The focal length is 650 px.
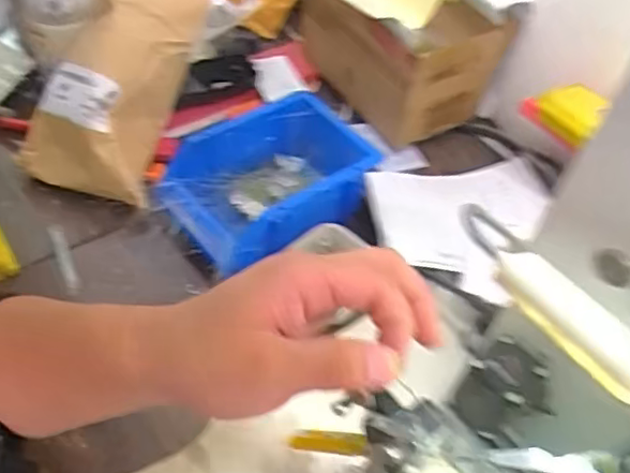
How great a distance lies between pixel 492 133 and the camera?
0.737 m

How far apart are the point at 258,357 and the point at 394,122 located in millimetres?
487

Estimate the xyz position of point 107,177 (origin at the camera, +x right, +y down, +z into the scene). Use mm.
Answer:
(-192, -54, 591)

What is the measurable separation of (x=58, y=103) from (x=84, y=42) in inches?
2.73

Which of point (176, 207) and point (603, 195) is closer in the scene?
point (603, 195)

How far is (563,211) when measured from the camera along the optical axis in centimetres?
33.6

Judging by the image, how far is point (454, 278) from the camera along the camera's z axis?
1.968 ft

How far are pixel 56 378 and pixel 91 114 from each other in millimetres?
305

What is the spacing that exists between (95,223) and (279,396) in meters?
0.382

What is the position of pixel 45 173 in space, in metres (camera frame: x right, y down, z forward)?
(-0.262, -0.061, 0.617)

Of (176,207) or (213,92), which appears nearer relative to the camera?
(176,207)

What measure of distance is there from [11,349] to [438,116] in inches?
19.91

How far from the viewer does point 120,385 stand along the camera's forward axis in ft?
1.083

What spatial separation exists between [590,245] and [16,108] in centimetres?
56.7

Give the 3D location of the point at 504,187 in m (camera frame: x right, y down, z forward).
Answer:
(0.198, -0.051, 0.699)

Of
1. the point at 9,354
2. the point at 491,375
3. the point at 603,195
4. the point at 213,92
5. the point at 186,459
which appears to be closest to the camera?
the point at 603,195

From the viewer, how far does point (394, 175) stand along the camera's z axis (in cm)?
70.5

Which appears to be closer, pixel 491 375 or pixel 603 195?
pixel 603 195

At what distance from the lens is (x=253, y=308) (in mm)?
293

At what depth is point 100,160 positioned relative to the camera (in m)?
0.587

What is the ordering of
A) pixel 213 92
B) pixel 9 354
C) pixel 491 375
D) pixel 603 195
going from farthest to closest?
1. pixel 213 92
2. pixel 491 375
3. pixel 9 354
4. pixel 603 195

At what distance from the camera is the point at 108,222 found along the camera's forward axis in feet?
1.967

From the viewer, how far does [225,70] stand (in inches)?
28.45
